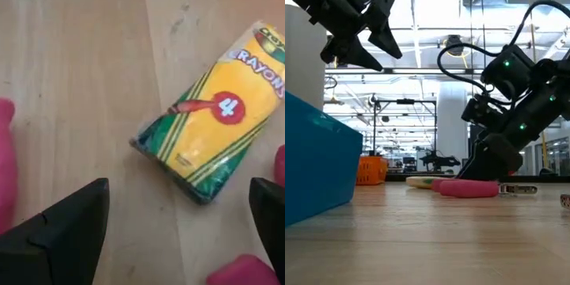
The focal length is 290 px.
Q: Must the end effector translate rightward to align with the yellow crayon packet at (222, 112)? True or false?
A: true
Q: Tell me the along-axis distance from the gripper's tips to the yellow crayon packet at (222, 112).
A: Looks like 15 millimetres.
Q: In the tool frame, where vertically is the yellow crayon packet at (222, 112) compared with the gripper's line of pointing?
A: That's 26 millimetres up, gripper frame.
